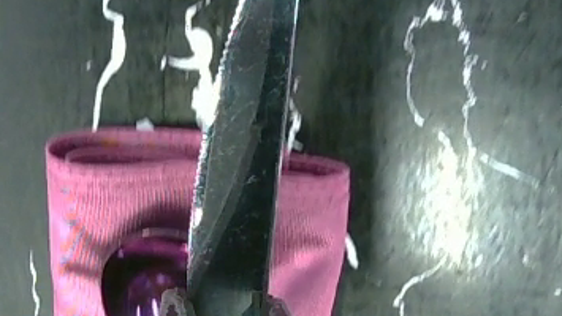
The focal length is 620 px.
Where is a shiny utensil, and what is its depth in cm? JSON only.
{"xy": [243, 142], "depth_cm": 12.0}
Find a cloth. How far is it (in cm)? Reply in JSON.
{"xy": [119, 182], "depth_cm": 16.5}
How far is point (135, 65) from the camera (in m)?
0.185
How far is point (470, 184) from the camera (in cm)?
17.5
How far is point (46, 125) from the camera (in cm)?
19.4
